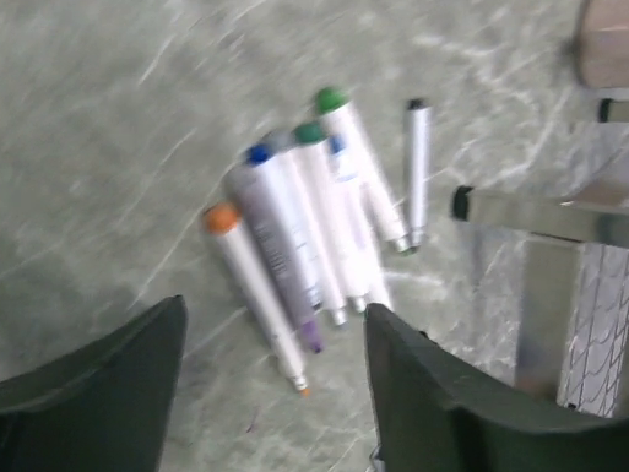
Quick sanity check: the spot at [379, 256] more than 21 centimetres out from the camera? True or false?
true
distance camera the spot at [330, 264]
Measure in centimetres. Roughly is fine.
23 centimetres
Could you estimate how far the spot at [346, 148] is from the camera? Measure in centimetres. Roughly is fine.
22 centimetres
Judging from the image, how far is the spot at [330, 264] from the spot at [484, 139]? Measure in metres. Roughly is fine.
0.17 metres
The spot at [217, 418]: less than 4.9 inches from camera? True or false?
false
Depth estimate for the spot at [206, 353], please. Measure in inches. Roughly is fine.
8 inches
